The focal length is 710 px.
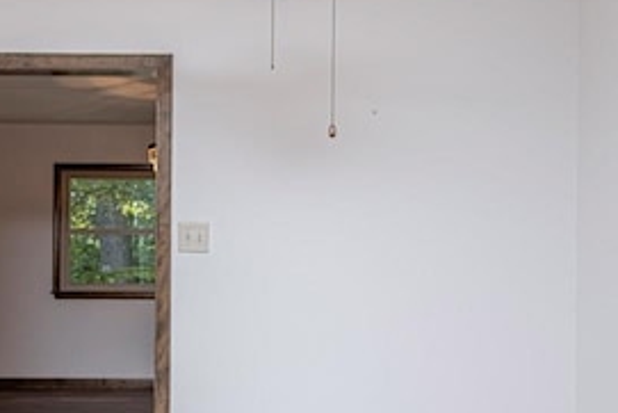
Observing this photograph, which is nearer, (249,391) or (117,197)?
(249,391)

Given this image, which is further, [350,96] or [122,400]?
[122,400]

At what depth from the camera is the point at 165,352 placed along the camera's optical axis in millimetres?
2743

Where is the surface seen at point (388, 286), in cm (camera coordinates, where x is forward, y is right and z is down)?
(291, 30, 32)

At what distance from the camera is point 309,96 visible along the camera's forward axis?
9.47 feet

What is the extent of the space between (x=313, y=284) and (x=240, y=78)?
0.87 m

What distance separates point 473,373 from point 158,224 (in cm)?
139

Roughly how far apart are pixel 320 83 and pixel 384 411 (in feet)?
4.38

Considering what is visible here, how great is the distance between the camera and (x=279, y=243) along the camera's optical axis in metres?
2.85

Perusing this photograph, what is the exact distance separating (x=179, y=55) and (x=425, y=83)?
3.25 feet

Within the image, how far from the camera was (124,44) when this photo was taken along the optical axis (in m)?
2.78

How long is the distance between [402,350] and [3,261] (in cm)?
434

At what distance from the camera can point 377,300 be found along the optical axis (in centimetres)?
290

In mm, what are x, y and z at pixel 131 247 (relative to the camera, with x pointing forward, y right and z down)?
(6200, -1611, 370)

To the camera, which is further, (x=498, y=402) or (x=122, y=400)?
(x=122, y=400)

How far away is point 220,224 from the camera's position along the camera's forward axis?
2805 mm

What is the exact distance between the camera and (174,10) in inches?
111

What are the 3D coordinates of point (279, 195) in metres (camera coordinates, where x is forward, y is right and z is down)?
(2.85, -0.13, -0.04)

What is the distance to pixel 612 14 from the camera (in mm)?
2836

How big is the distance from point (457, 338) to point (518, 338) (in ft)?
0.81

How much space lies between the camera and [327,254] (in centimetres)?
288
